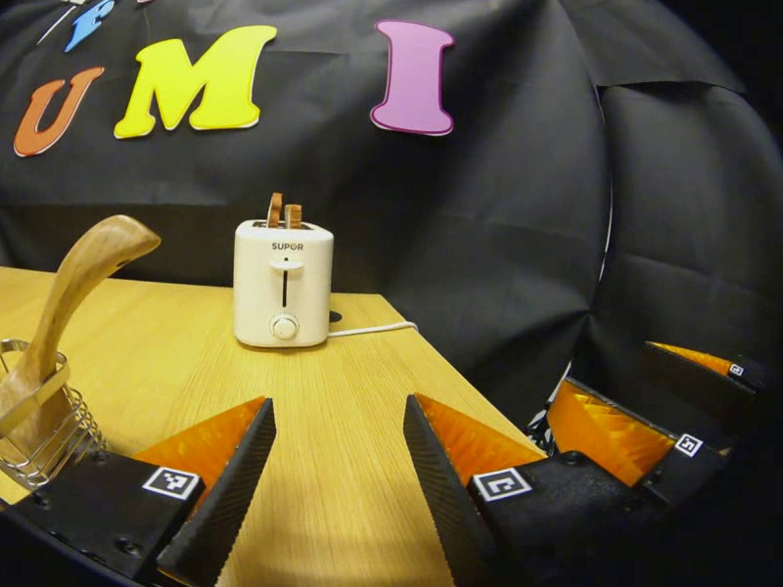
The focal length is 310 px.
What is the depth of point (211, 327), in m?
0.409
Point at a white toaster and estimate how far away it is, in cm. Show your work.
Pixel: (284, 257)
Endpoints: (233, 282), (330, 286)
Span in pixels = √((330 - 233)² + (286 - 282)²) = 97 px
Real span ≈ 11.6 cm
Distance = focal length · real span / span in pixels = 310 · 11.6 / 97 = 37.1 cm
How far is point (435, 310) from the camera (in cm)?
53.2
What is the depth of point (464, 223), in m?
0.497
